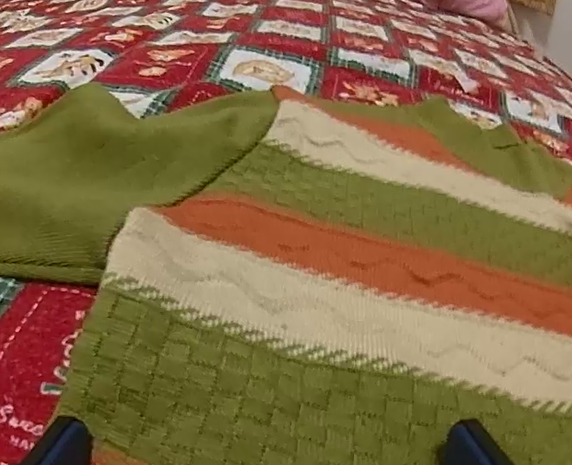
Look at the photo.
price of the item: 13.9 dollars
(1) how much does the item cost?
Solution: it costs 13.9 dollars.
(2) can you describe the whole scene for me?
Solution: an olive green sweater with orange and cream bands lies spread out on a patchwork-style cover in red, white and dark green. two dark gripper tips poke in at the bottom edge, and there's something pink at the top right in the background.
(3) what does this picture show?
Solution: a green knitted sweater with orange and cream stripes is laid out on a red patterned bed cover.
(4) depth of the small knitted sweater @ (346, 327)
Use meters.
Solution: About 0.129 m from the camera.
